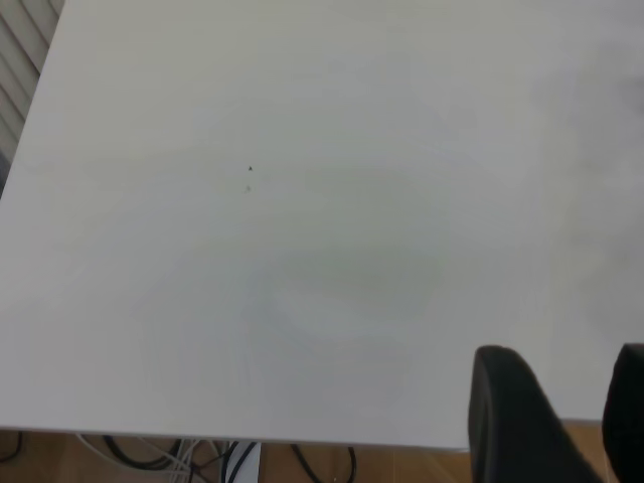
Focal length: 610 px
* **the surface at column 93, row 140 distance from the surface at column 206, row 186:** 0.12 m
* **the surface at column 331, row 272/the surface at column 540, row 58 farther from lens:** the surface at column 540, row 58
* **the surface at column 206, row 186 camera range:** 0.55 m
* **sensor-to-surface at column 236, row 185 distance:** 0.55 m
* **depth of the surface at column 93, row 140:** 0.58 m
